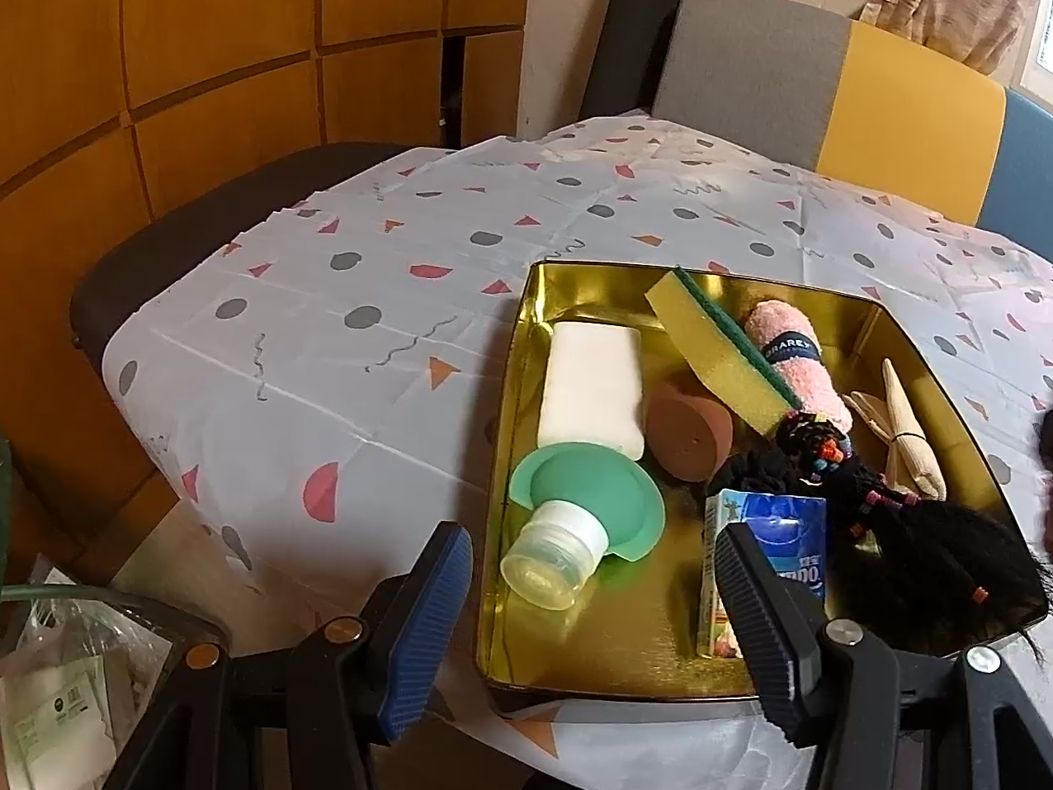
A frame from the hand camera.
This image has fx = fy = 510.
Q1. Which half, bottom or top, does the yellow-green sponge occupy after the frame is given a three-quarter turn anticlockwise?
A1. bottom

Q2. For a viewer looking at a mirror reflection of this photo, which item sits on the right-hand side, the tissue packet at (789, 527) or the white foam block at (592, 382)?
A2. the white foam block

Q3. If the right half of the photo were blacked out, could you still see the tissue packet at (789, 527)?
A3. no

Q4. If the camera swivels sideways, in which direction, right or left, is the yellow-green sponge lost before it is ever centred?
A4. left

